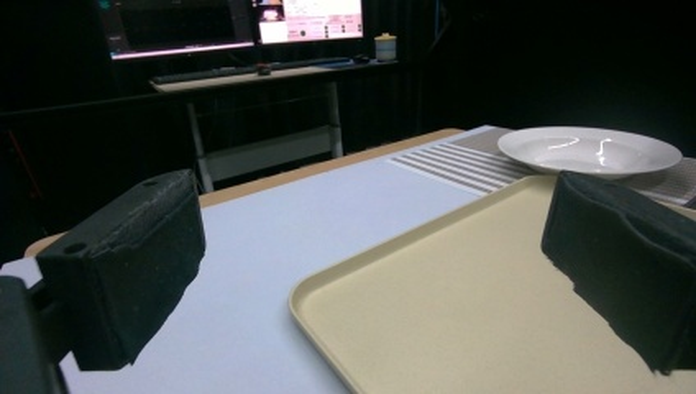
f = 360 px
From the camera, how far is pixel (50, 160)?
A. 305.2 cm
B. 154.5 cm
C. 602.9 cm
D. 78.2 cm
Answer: B
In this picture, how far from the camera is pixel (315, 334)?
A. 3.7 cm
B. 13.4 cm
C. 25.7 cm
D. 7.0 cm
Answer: C
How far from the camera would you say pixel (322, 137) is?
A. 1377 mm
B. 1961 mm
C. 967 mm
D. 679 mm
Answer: B
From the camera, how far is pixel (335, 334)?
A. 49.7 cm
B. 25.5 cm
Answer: B
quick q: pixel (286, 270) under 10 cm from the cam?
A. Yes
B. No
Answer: B
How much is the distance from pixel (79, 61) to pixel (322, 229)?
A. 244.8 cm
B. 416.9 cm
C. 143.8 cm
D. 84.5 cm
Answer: C
